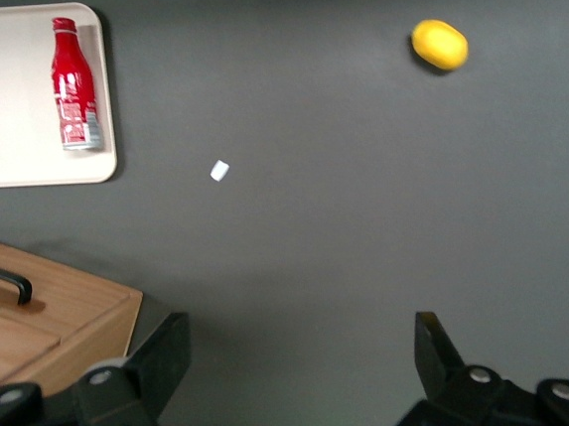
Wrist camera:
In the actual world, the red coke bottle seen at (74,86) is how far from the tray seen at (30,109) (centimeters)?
roughly 11.1 cm
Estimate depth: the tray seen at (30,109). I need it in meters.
roughly 0.595 m
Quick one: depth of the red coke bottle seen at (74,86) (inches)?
roughly 21.7 in
